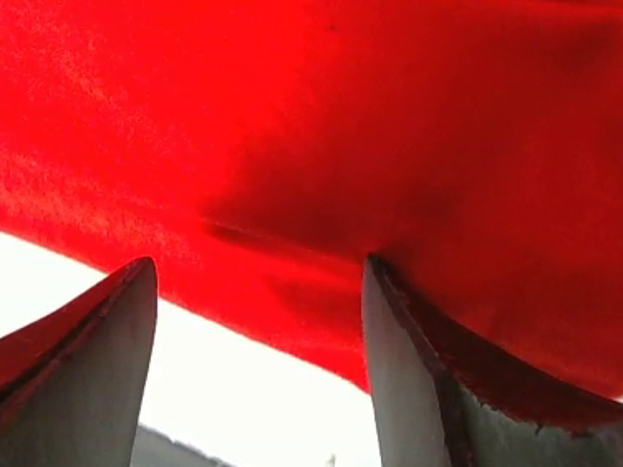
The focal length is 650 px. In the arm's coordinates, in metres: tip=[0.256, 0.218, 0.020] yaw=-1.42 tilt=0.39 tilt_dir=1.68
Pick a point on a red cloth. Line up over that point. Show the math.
Red cloth: at (255, 45)
Spot straight below the gripper: (265, 259)
Gap right in the image ~ -0.003 m
Gap up in the image ~ 0.055 m
Image right, in the arm's axes = (cos(yaw), sin(yaw)) = (cos(-1.42), sin(-1.42)) = (0.150, -0.989)
Image up, in the arm's axes = (-sin(yaw), cos(yaw)) = (0.989, 0.150)
Move = gap right * image right + gap up * image up = -0.003 * (0.150, -0.989) + 0.055 * (0.989, 0.150) = (0.054, 0.011) m
Target = tip + move = (0.256, 0.218) + (0.054, 0.011) = (0.310, 0.229) m
Distance to move = sqrt(0.054**2 + 0.011**2) = 0.055 m
Lined up before the move (within 0.02 m)? 0.055 >= 0.02, so no
